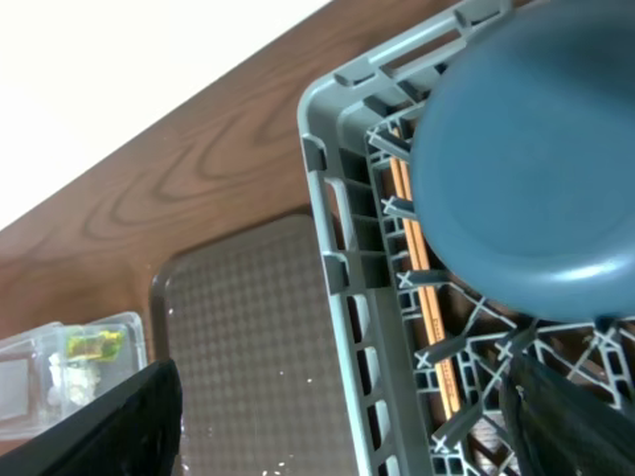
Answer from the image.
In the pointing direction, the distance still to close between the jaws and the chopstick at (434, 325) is 217 mm.
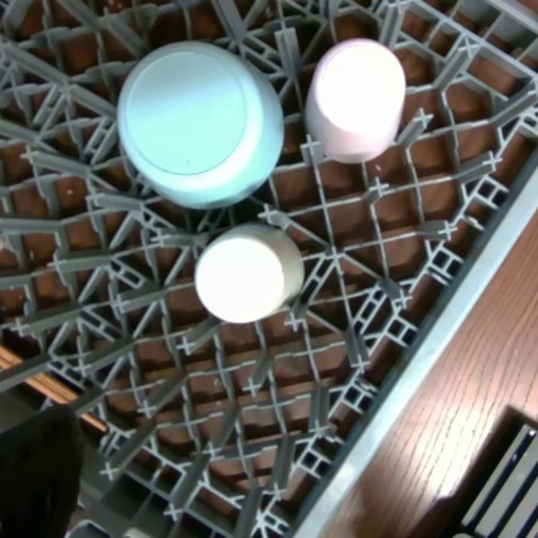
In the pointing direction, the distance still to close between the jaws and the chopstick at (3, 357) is 269 mm.
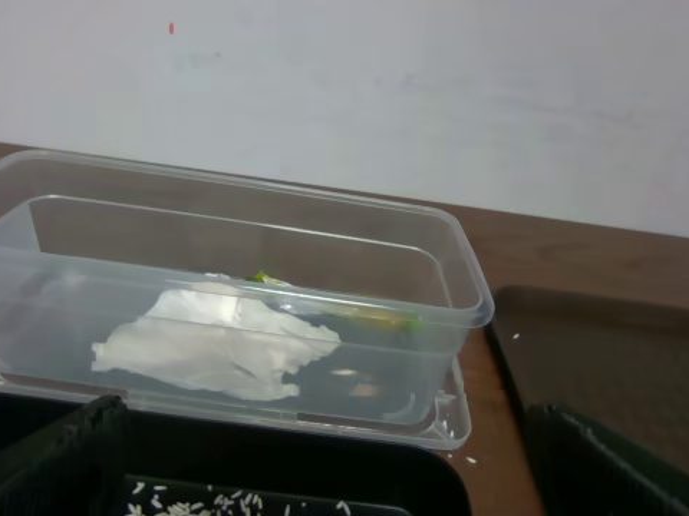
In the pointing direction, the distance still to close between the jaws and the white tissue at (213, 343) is 146 mm.
